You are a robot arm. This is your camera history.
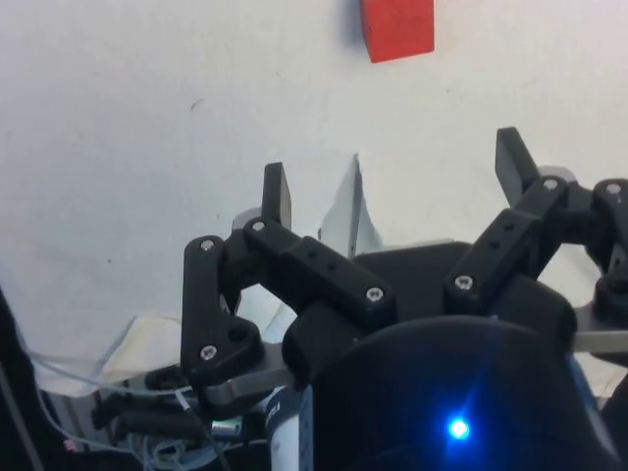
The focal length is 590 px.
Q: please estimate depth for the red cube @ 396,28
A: 44.8 centimetres.
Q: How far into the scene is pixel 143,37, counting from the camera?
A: 48.7 centimetres.
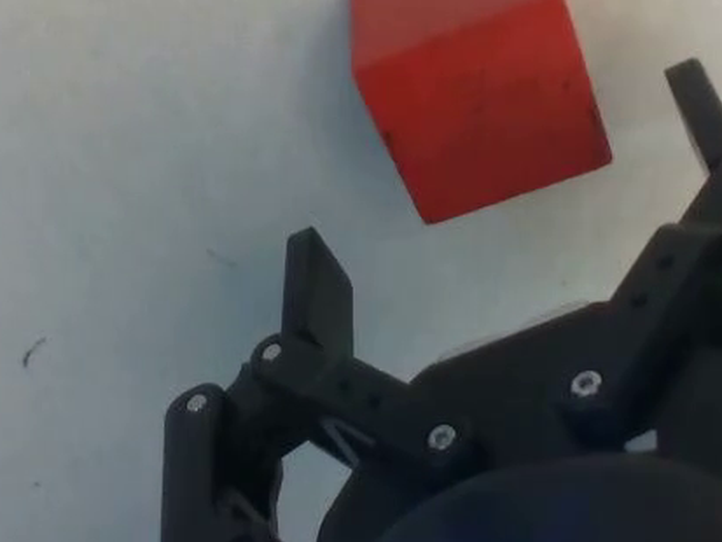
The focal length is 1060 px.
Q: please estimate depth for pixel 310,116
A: 30.7 centimetres.
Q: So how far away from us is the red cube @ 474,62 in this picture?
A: 24.3 centimetres.
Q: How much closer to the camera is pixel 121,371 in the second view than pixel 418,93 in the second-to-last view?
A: 17.0 centimetres.
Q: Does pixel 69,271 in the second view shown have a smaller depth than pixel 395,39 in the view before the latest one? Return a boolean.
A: True
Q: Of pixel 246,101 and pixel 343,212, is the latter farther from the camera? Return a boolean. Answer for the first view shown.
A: True
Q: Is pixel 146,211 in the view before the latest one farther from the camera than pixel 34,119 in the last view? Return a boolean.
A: True
